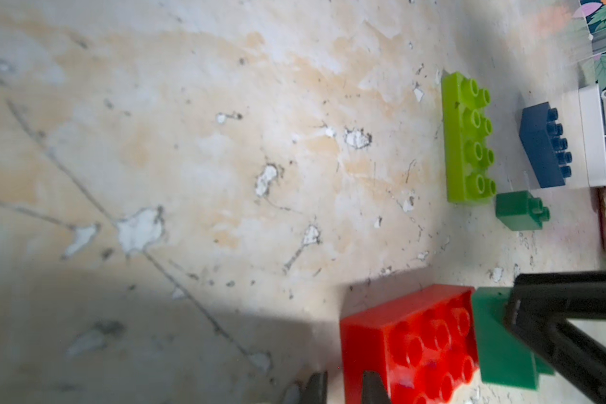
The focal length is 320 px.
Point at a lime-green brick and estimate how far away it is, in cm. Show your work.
Pixel: (465, 99)
Edge pixels: (464, 76), (472, 202)
Size in pixels = √((472 − 464)² + (202 − 76)²) = 126 px
Real size ≈ 6.2 cm
Depth = focal length × real size / size in pixels = 320 × 6.2 / 126 = 15.7 cm
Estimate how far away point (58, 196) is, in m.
0.061
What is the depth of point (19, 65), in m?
0.059
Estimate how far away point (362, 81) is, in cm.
12.7
